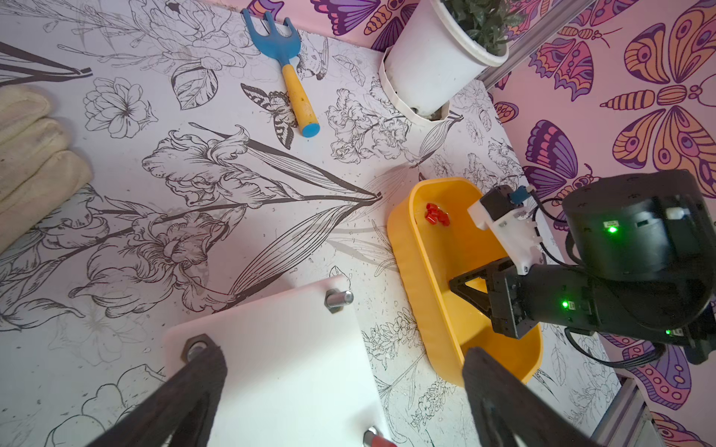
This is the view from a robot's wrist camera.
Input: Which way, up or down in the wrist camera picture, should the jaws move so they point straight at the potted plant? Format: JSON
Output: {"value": "up"}
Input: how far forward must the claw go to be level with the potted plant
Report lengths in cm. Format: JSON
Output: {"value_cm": 35.4}
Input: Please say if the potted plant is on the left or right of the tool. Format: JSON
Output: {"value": "right"}
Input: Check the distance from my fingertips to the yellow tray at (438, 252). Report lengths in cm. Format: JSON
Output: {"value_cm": 32.2}
